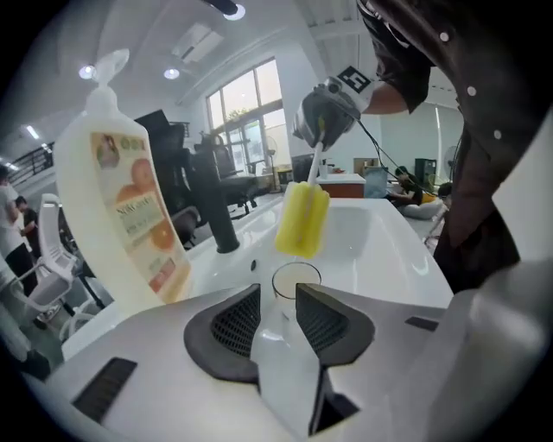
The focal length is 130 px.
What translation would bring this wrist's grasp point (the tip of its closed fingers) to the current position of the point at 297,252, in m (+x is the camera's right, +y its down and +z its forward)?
(0.016, -0.014, 0.043)

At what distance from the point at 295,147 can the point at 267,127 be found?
1237 mm

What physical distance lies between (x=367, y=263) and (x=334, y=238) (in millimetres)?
129

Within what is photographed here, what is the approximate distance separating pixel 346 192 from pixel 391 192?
77.51 inches

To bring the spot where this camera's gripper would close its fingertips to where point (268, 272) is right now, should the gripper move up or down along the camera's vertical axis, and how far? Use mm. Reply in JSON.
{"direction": "down", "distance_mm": 51}

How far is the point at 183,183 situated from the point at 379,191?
126.72 inches

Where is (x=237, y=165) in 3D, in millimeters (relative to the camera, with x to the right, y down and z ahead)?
(-1545, -2077, 4602)

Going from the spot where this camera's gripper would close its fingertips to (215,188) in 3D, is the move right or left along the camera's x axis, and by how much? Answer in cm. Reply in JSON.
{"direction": "left", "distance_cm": 11.0}

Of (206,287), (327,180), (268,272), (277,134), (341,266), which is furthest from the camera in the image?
(277,134)

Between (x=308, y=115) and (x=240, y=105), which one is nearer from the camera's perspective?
(x=308, y=115)

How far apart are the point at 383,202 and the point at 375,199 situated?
35mm

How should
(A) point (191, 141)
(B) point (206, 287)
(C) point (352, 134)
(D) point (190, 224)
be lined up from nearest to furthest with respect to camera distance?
(B) point (206, 287) < (D) point (190, 224) < (C) point (352, 134) < (A) point (191, 141)

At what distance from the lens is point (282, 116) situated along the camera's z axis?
322.4 cm

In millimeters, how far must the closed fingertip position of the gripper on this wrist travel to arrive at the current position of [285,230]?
59

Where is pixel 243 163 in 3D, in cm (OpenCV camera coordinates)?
(-127.2, -207.1, 446.6)

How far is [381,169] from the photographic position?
2.202 meters

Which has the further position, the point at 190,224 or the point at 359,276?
the point at 190,224

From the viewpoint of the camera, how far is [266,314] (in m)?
0.214

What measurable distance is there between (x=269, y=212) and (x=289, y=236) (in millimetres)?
269

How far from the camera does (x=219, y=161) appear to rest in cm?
127.4

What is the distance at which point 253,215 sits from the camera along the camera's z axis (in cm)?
38.6

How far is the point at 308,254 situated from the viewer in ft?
0.498

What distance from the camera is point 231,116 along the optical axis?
12.651ft

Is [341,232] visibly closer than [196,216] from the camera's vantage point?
Yes

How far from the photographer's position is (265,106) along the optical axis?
3274mm

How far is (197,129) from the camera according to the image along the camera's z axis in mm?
4273

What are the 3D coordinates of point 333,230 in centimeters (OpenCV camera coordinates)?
(16.8, 3.4, 37.9)
